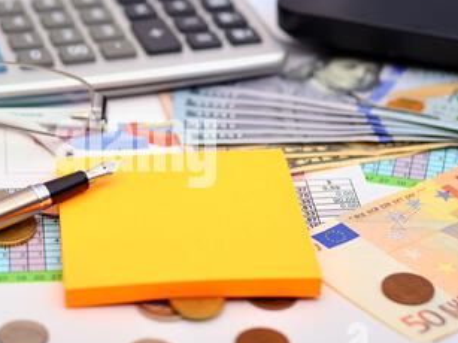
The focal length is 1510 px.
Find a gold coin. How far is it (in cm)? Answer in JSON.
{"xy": [197, 307], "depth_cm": 46.7}
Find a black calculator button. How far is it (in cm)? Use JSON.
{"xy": [155, 36], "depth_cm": 59.2}
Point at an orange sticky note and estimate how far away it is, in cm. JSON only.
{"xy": [187, 230], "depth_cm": 49.1}
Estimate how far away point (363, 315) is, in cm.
47.0
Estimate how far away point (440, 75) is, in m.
0.605
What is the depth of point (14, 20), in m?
0.599
